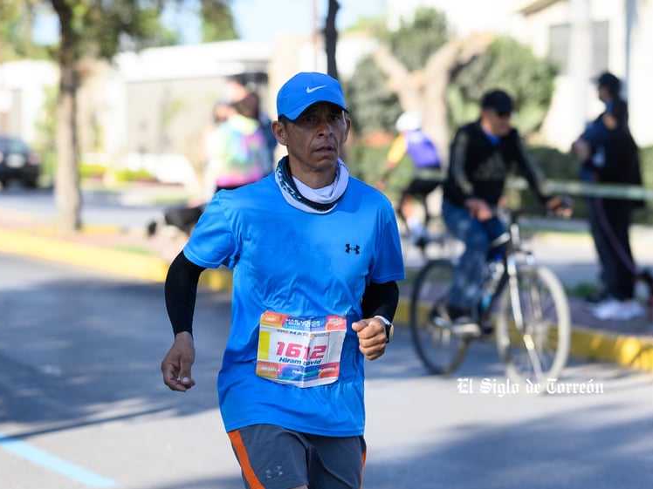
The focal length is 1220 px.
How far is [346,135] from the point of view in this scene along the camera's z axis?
12.3 ft

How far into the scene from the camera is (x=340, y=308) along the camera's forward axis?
3.65 metres

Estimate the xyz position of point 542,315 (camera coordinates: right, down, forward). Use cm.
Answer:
(139, 45, 785)

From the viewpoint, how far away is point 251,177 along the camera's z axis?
11790 millimetres

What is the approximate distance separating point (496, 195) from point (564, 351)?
1272mm

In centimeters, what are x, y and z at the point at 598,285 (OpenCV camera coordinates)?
(270, 41, 1213)

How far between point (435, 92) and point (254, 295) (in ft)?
84.0

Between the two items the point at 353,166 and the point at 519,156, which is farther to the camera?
the point at 353,166

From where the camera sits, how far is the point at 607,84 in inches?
405

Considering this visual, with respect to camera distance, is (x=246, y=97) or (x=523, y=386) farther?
(x=246, y=97)

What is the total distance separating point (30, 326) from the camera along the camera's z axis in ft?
33.5

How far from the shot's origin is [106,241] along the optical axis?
16.5 meters

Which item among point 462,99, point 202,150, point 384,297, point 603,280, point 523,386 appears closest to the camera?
point 384,297

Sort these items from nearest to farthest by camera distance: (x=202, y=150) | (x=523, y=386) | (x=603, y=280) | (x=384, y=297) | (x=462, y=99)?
(x=384, y=297)
(x=523, y=386)
(x=603, y=280)
(x=202, y=150)
(x=462, y=99)

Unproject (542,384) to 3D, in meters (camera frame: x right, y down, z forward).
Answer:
(1.39, 0.90, 7.85)

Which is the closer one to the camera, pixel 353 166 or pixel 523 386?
pixel 523 386

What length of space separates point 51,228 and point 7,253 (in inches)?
63.7

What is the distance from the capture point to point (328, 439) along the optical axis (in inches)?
142

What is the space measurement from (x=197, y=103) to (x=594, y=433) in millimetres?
37869

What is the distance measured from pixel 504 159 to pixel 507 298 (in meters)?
0.98

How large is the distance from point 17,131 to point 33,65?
164 inches

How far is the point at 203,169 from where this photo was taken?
41.7 feet

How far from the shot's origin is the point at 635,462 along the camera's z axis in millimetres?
6244
